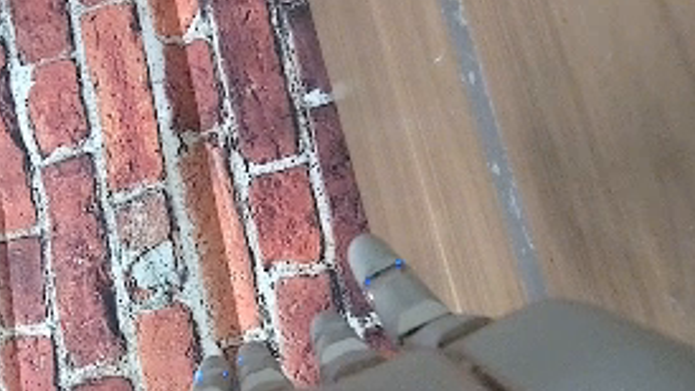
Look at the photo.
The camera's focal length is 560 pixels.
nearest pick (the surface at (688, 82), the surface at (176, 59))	surface at (688, 82)
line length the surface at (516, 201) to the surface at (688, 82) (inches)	3.8
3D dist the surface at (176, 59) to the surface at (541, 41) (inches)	15.7
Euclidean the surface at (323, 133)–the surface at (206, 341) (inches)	8.1
